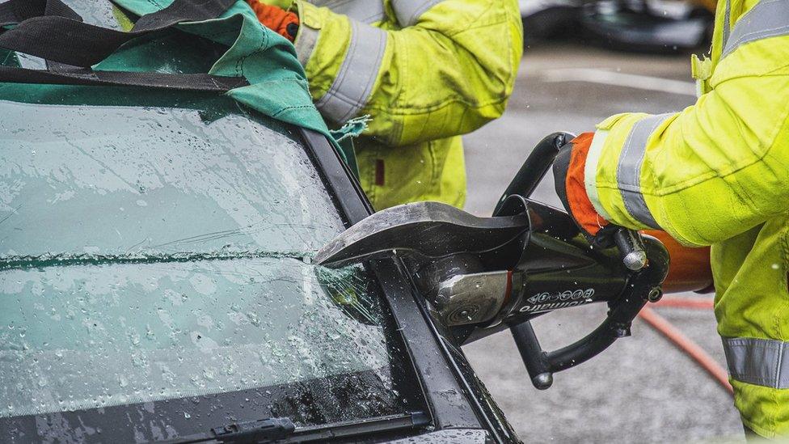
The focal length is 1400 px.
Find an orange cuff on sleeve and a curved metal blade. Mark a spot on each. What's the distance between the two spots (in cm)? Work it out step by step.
Orange cuff on sleeve: pixel (580, 188), depth ≈ 238.4 cm
Curved metal blade: pixel (419, 233), depth ≈ 222.4 cm
Difference in the image plane ≈ 28.6 cm
Depth difference = 238.4 - 222.4 = 16.0 cm
Straight-line distance = sqrt(difference in the image plane^2 + depth difference^2) = sqrt(28.6^2 + 16.0^2) = 32.8 cm
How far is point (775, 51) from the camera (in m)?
2.151
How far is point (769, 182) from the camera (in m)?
2.174
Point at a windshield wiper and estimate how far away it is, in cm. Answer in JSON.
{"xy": [311, 431], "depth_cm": 192.9}
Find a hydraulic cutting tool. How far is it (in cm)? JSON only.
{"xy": [512, 266], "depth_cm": 235.9}
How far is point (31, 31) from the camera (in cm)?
227.3
